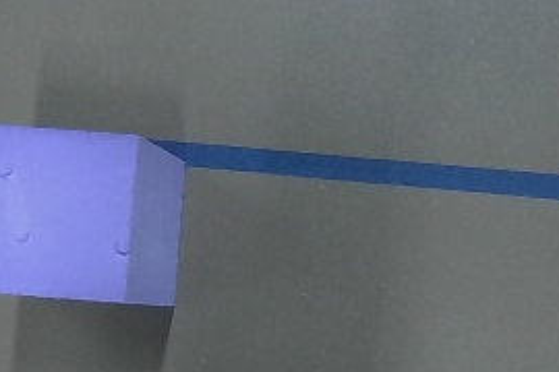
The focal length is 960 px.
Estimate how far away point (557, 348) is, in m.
0.384
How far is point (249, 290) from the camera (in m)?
0.394
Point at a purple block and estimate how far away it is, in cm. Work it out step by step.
Position in the image: (73, 211)
Endpoints: (67, 296), (80, 131)
Size in the image = √((80 - 67)² + (296 - 131)²) = 166 px
True size ≈ 5.9 cm
Distance = focal length · true size / size in the image = 960 · 5.9 / 166 = 34.1 cm
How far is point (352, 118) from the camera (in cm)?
39.4
